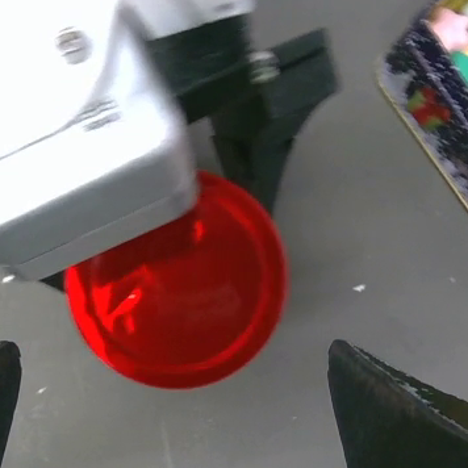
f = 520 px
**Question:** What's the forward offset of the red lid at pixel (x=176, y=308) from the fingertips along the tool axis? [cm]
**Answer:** About 1.1cm.

